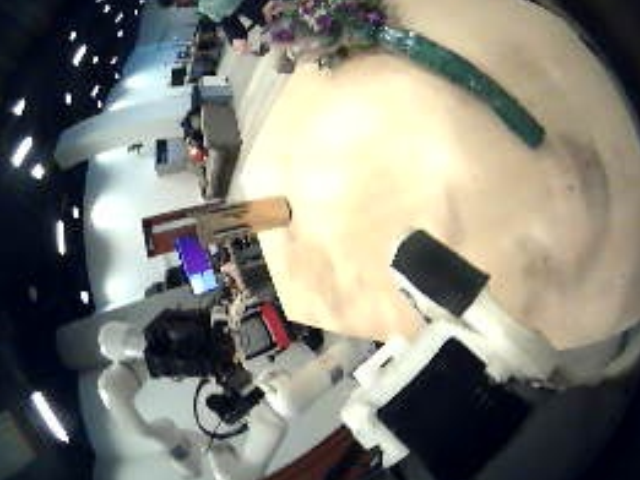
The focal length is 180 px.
Is distance camera to the spot at pixel column 427, row 209 smaller than 10cm? No.
So how far away from us is the spot at pixel column 300, row 118 in this picture, in cm? Round it. 46cm.
So which is further, the spot at pixel column 371, row 128 or the spot at pixel column 297, row 148? The spot at pixel column 297, row 148.
The spot at pixel column 266, row 209 or the spot at pixel column 229, row 153: which one is nearer the camera? The spot at pixel column 266, row 209.
Measure the spot at pixel column 300, row 118 to the spot at pixel column 371, row 128, straight line. (in cm) Round it. 24cm.
Would the spot at pixel column 295, row 351 be more than 300cm from the camera in this shot? No.
